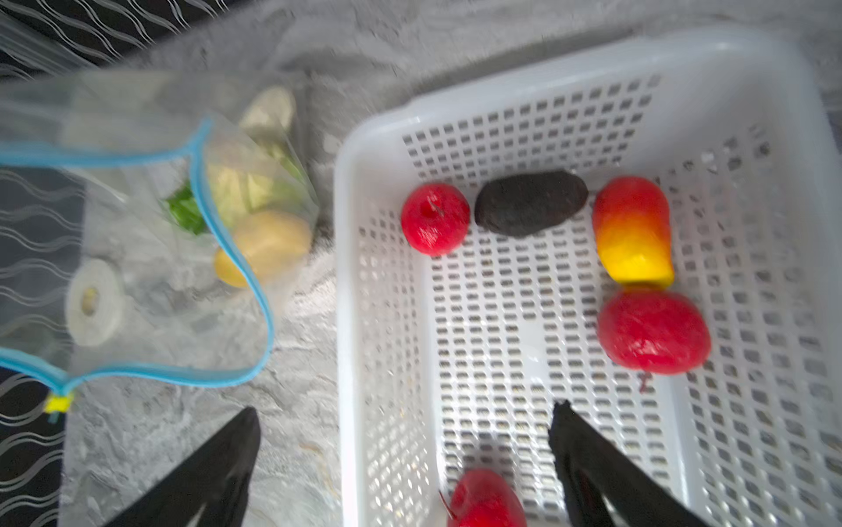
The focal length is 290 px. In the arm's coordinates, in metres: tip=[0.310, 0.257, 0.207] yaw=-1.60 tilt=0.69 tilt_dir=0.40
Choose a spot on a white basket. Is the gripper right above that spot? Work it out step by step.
White basket: pixel (469, 332)
Spot straight below the gripper: (470, 344)
Gap right in the image ≈ 0.000 m
Gap up in the image ≈ 0.010 m
Image right, in the arm's axes = (cos(yaw), sin(yaw)) = (cos(-1.60), sin(-1.60)) = (-0.029, -1.000)
Image up, in the arm's axes = (-sin(yaw), cos(yaw)) = (1.000, -0.029)
Move = gap right * image right + gap up * image up = 0.000 * (-0.029, -1.000) + 0.010 * (1.000, -0.029) = (0.010, 0.000) m
Goal = tip + move = (0.310, 0.257) + (0.010, 0.000) = (0.320, 0.257) m
Distance to move = sqrt(0.010^2 + 0.000^2) = 0.010 m
Lined up (within 0.02 m)? 0.010 < 0.02, so yes
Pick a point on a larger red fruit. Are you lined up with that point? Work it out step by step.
Larger red fruit: pixel (483, 502)
Spot straight below the gripper: (470, 344)
Gap right in the image ≈ 0.012 m
Gap up in the image ≈ -0.098 m
Image right, in the arm's axes = (cos(yaw), sin(yaw)) = (cos(-1.60), sin(-1.60)) = (-0.029, -1.000)
Image up, in the arm's axes = (-sin(yaw), cos(yaw)) = (1.000, -0.029)
Move = gap right * image right + gap up * image up = 0.012 * (-0.029, -1.000) + (-0.098) * (1.000, -0.029) = (-0.098, -0.009) m
Goal = tip + move = (0.310, 0.257) + (-0.098, -0.009) = (0.212, 0.248) m
Distance to move = sqrt((-0.098)^2 + (-0.009)^2) = 0.098 m
Lined up (within 0.02 m)? 0.098 >= 0.02, so no
